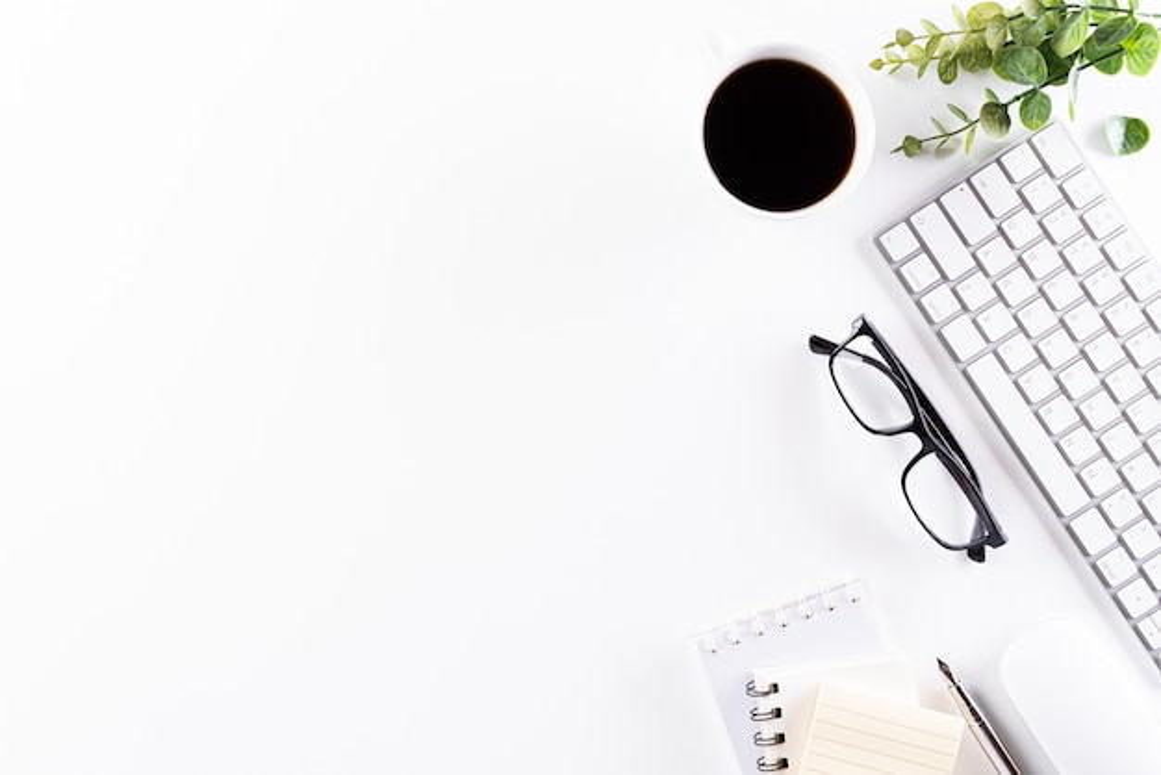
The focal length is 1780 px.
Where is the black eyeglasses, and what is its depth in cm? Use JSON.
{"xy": [917, 416], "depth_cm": 90.0}
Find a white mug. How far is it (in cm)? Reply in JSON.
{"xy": [787, 128], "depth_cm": 85.6}
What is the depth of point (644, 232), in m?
0.916
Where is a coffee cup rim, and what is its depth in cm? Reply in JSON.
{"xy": [846, 91], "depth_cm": 85.1}
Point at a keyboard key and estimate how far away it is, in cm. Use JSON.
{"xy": [1026, 434], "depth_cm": 89.0}
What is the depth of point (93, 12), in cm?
92.0
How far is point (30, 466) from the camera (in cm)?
92.9
